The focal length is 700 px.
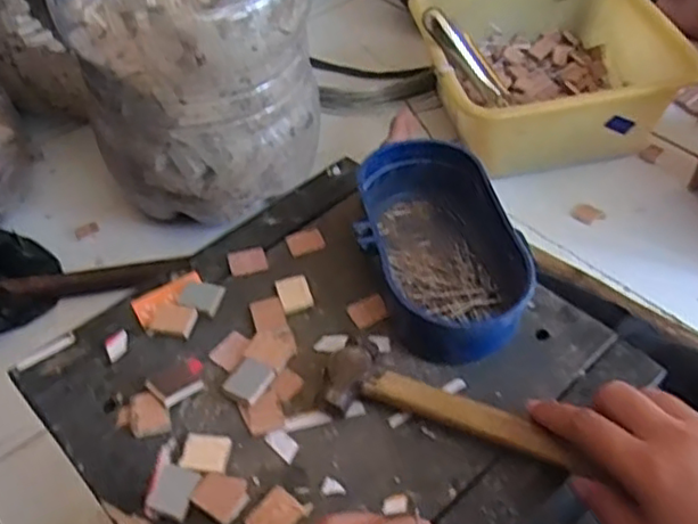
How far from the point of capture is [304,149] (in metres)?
0.749

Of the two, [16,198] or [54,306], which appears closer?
[54,306]

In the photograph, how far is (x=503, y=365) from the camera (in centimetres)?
41.0

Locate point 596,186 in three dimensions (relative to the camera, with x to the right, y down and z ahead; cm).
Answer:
(27.8, -8.5, 78.8)

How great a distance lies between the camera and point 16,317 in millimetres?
696

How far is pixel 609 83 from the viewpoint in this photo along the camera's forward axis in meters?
0.876

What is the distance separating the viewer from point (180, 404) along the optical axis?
40.0cm

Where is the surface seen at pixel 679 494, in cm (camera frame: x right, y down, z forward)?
(13.9, 9.8, 29.6)

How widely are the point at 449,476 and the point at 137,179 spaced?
0.494 meters

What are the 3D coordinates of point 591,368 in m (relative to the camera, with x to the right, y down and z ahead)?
(0.140, 0.061, 0.404)

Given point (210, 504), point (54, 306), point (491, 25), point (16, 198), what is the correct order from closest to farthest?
1. point (210, 504)
2. point (54, 306)
3. point (16, 198)
4. point (491, 25)

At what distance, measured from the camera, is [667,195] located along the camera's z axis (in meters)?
0.778

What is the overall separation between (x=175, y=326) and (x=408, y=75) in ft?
2.097

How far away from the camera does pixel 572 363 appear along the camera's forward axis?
1.328 ft

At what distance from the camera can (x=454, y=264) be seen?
1.498ft

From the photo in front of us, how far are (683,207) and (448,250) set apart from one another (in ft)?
1.397

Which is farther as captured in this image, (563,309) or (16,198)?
(16,198)

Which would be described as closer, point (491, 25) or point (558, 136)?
point (558, 136)

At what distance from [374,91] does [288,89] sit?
0.285 m

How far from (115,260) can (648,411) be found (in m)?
0.587

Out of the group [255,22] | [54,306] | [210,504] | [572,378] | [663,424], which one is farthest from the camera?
[54,306]

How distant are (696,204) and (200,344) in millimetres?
586

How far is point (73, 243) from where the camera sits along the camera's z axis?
2.559 feet
